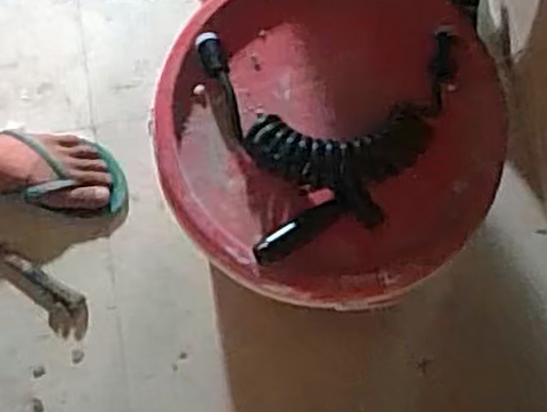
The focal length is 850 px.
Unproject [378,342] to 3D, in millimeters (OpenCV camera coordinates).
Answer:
(131, 170, 1065)

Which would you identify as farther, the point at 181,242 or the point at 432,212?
the point at 181,242

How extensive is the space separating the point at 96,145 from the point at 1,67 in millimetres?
171

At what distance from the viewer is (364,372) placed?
105.6 cm

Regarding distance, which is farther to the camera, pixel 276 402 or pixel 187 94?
pixel 276 402

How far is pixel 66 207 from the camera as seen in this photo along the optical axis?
1.05 m

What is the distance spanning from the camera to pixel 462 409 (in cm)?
102.9

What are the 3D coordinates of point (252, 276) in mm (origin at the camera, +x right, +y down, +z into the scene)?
(-17, 58, 701)

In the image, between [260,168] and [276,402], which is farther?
[276,402]

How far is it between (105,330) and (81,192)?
172mm

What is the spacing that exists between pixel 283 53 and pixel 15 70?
19.51 inches

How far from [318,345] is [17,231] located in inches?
15.84

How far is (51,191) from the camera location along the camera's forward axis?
1029 mm

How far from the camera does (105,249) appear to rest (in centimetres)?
106.3

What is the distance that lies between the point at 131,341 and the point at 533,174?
0.57 metres

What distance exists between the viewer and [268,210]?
72.1cm

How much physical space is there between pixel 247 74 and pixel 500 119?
0.22 m

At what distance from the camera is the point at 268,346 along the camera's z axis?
3.500ft

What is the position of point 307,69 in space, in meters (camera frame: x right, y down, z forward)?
(0.030, -0.122, 0.752)

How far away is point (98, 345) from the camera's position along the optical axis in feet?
3.40

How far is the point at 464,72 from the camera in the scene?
0.74 m
